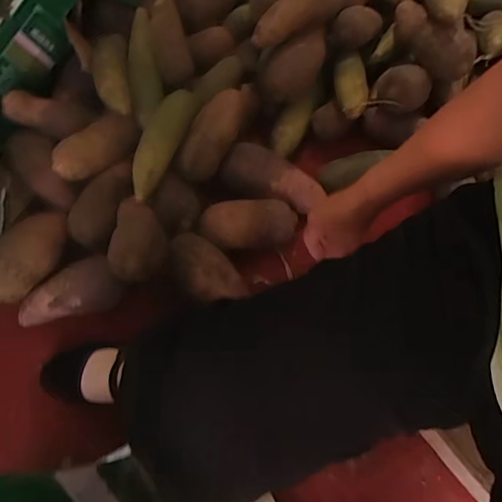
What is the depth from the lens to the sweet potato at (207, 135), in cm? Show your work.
Opposite edges: (240, 89), (186, 179)
True size parallel to the image plane: about 16.6 cm
Size in pixels = sqrt((240 - 186)^2 + (179 - 89)^2) = 105 px
Focal length: about 430 px
Depth = focal length * true size / size in pixels = 430 * 16.6 / 105 = 68.0 cm
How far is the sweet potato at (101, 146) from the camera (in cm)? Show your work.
Opposite edges: (54, 171), (136, 123)
True size parallel to the image plane: about 15.3 cm
Size in pixels = sqrt((136 - 54)^2 + (171 - 123)^2) = 95 px
Depth = focal length * true size / size in pixels = 430 * 15.3 / 95 = 69.3 cm
